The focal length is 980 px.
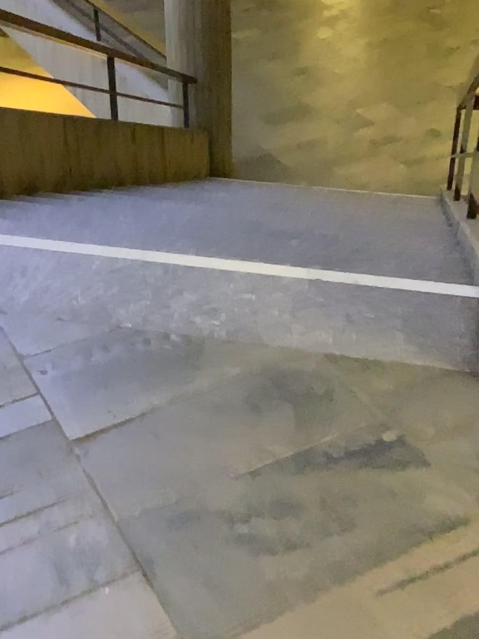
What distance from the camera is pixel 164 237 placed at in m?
2.98

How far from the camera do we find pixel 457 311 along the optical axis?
7.62 feet

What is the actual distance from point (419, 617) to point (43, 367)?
0.97 metres

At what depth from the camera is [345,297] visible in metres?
2.37

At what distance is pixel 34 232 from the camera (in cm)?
282

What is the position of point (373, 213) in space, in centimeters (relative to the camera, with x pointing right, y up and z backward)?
(52, 41, -382)

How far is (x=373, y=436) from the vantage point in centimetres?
200

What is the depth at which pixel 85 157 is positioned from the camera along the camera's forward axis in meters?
4.62

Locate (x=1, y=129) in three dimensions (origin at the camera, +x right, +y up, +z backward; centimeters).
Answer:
(-99, 79, -403)

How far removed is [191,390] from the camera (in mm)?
2114

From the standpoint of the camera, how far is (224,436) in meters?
2.00

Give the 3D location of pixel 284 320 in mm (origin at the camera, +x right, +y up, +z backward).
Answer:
(106, -1, -2299)

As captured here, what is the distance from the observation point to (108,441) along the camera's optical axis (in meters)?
1.98
